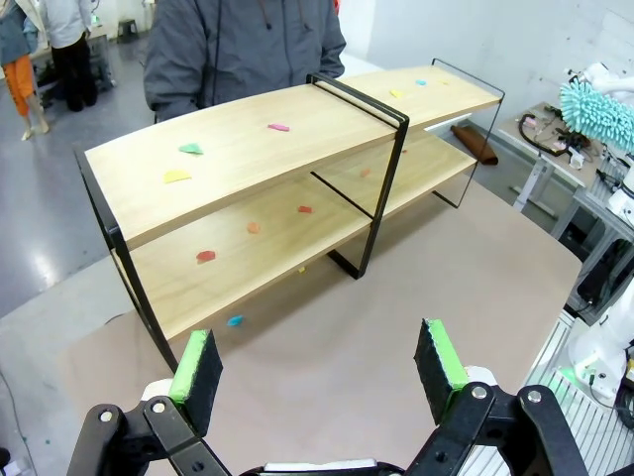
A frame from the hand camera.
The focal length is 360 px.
Is the distance from the camera to the surface at 551,56 greater than the distance to the surface at 229,60? yes
